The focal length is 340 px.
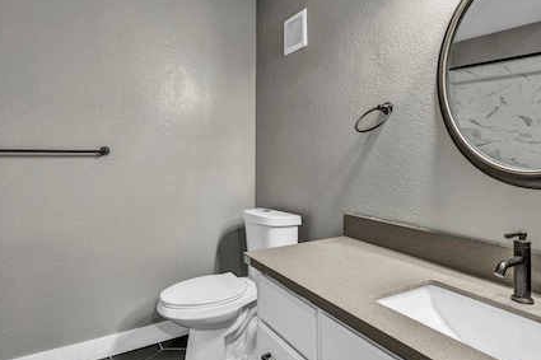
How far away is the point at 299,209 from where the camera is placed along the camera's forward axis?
2.04 meters

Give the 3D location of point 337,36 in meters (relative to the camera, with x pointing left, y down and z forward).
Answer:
(-0.34, -0.74, 1.71)

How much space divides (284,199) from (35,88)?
1541mm

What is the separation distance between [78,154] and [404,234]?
172cm

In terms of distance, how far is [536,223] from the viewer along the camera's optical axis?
1.04 metres

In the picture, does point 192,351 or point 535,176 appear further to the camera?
point 192,351

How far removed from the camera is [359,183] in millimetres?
1629

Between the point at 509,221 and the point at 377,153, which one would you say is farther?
the point at 377,153

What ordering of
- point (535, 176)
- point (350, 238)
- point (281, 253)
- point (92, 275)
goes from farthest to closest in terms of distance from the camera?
1. point (92, 275)
2. point (350, 238)
3. point (281, 253)
4. point (535, 176)

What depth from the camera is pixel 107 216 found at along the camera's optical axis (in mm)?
1973

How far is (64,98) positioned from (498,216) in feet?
6.82

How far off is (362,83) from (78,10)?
162 centimetres

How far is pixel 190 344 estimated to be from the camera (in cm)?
181

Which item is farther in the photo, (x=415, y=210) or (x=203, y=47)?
(x=203, y=47)

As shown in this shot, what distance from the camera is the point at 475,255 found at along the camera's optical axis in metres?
1.15

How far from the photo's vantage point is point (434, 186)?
51.7 inches

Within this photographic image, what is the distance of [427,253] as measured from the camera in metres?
1.31

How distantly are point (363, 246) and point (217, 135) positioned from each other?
1258 millimetres

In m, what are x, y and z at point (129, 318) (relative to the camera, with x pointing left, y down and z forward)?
(0.86, 0.84, 2.08)

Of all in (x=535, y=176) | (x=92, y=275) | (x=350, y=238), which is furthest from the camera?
(x=92, y=275)

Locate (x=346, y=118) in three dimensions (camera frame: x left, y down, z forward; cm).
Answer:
(-38, -31, 169)

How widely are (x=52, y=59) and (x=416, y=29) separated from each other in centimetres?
183

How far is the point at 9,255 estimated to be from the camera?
68.0 inches
